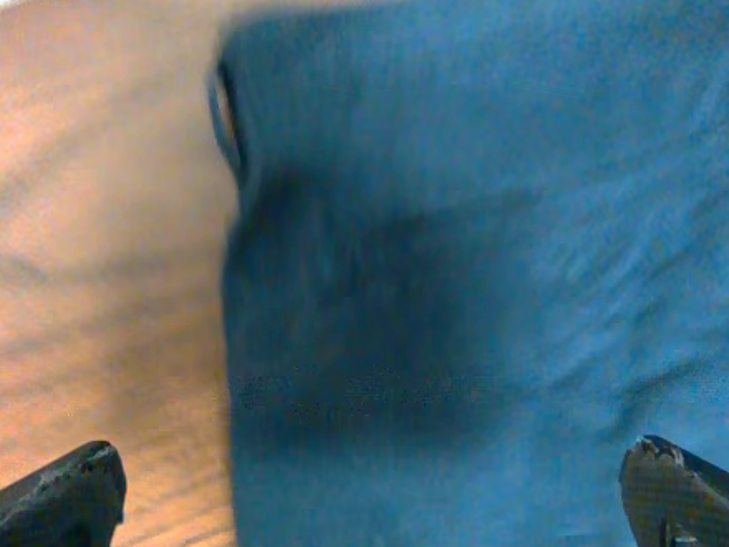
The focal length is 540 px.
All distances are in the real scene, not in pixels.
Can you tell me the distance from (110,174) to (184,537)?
0.126 meters

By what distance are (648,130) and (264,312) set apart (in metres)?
0.156

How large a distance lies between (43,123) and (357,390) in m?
0.150

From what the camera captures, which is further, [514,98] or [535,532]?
[514,98]

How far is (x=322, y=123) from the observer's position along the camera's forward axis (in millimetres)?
199

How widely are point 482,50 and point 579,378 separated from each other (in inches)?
5.01

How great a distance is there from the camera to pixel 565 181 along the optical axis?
19.4cm

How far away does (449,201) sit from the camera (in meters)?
0.192

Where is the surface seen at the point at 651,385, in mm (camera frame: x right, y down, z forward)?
(96, 37, 176)

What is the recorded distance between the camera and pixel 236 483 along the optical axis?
16.9cm

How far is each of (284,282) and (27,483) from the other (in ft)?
0.376

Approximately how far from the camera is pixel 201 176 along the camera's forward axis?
0.637ft

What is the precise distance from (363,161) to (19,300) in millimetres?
127

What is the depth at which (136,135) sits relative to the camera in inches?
7.81

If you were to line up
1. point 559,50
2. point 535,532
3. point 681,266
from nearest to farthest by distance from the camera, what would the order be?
point 535,532 < point 681,266 < point 559,50

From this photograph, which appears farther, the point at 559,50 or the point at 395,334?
the point at 559,50

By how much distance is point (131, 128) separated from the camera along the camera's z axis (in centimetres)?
19.9

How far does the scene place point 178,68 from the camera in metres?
0.205

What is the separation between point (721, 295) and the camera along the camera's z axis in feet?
0.601

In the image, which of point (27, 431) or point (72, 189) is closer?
point (27, 431)

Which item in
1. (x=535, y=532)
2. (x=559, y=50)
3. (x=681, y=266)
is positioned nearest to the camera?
(x=535, y=532)

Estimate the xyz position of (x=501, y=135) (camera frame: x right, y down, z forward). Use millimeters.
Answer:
(51, -51, 198)

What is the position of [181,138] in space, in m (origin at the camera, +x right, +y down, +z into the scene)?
(-0.067, -0.049, 0.198)
